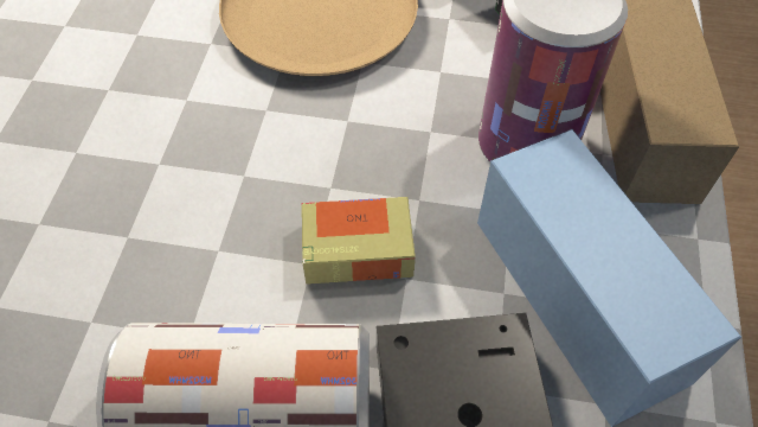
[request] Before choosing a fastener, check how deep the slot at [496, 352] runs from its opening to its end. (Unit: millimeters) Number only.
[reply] 4
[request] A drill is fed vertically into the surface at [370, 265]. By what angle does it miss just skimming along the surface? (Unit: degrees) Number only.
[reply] 2
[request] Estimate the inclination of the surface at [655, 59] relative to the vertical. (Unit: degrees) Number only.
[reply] 90
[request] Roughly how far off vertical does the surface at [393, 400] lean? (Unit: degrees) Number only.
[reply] 90
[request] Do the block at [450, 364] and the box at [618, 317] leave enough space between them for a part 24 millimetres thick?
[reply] Nope
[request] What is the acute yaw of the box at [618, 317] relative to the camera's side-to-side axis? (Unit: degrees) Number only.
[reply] 65
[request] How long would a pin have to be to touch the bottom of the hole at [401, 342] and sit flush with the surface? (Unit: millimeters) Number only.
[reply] 4
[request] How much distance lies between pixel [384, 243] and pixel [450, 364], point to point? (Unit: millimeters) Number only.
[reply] 80
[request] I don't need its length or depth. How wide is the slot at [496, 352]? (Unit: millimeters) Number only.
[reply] 5
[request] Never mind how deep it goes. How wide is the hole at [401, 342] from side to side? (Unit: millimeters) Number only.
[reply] 8
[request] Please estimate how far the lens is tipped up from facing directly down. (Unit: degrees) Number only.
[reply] 34
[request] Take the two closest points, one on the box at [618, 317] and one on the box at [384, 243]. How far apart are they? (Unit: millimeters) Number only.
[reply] 43
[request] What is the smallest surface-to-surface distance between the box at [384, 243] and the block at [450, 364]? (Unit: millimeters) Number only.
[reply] 40
